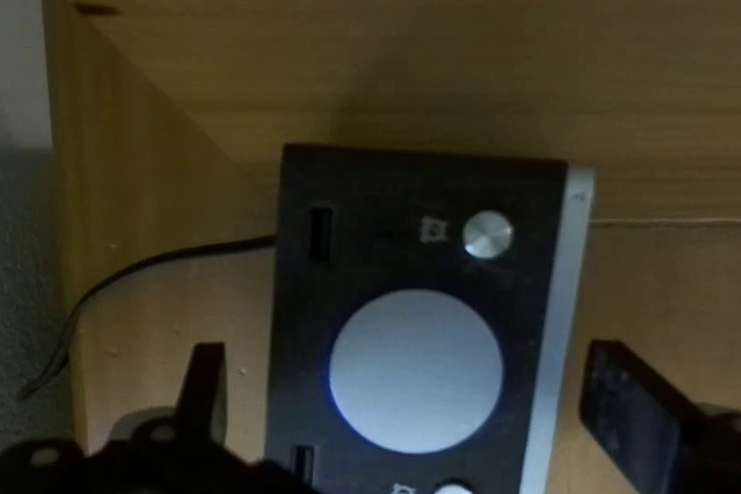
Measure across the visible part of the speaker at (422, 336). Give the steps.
True size ≈ 6.6 cm
Edge pixels: (272, 327), (566, 346)
Apparent size = √((566 − 272)² + (346 − 327)²) = 295 px
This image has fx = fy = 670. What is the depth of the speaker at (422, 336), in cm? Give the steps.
Distance = focal length × true size / apparent size = 670 × 6.6 / 295 = 15.0 cm
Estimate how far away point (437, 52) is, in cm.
20.5
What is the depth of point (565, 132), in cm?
20.5
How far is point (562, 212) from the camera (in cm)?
14.2
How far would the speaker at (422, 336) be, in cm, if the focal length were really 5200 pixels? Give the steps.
Distance = focal length × true size / apparent size = 5200 × 6.6 / 295 = 116.3 cm
